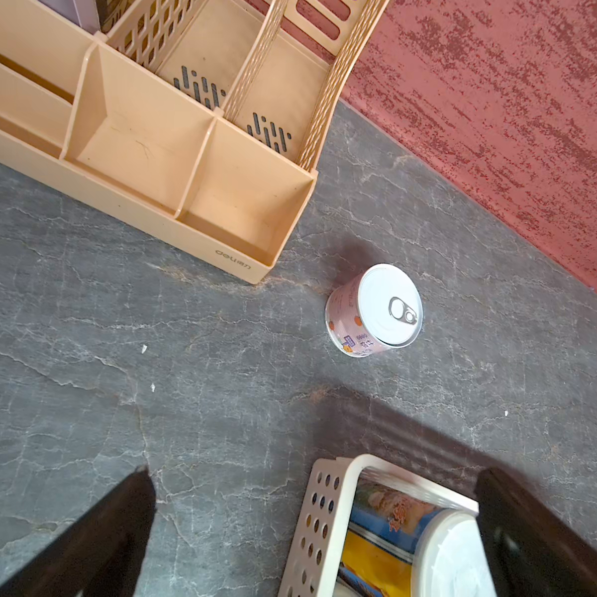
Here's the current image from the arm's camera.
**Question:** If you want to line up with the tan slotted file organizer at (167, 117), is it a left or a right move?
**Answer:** left

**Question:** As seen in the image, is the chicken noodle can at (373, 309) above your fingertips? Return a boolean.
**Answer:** true

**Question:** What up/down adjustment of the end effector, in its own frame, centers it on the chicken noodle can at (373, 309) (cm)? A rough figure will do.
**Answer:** 6 centimeters down

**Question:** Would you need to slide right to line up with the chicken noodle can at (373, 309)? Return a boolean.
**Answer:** true

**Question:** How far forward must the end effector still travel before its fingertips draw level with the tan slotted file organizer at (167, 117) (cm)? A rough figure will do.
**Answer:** about 21 centimeters

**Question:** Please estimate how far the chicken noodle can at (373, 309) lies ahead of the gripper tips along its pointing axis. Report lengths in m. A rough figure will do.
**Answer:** about 0.20 meters

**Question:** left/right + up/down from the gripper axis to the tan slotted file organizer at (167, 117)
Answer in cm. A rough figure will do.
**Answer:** 11 centimeters to the left, 9 centimeters up

